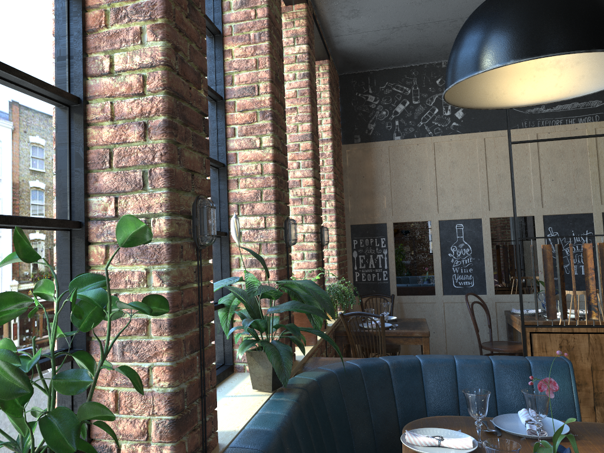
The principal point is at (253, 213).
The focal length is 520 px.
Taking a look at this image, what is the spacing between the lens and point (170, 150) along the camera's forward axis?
138 centimetres

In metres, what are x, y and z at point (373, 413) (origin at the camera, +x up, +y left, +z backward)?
(-0.97, -0.59, -2.52)

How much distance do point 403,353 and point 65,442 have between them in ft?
16.6

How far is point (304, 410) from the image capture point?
2.04 metres

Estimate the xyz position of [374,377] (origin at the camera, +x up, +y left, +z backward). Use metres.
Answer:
(-0.82, -0.61, -2.58)

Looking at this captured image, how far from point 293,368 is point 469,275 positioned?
3356mm

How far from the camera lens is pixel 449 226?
5.34 metres

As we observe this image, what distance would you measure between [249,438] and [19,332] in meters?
0.80

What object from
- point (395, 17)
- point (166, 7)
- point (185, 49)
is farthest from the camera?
point (395, 17)

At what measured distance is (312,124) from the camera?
12.5 feet

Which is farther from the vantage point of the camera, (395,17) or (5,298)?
(395,17)

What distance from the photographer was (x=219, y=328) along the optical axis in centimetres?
250

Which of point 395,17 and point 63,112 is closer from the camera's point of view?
point 63,112

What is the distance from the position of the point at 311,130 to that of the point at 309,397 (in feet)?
6.84

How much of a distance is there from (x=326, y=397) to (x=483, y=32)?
164 cm

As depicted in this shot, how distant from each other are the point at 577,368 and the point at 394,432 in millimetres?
1692

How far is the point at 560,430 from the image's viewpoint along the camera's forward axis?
1.37 meters

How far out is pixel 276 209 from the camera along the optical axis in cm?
253

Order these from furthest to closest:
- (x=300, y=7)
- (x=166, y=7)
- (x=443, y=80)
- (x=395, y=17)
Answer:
(x=443, y=80), (x=395, y=17), (x=300, y=7), (x=166, y=7)

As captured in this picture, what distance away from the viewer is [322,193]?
492 cm

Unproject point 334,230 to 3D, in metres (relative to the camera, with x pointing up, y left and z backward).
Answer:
(-0.16, -0.76, -4.87)

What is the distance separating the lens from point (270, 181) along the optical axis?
8.34 feet

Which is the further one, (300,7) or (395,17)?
(395,17)
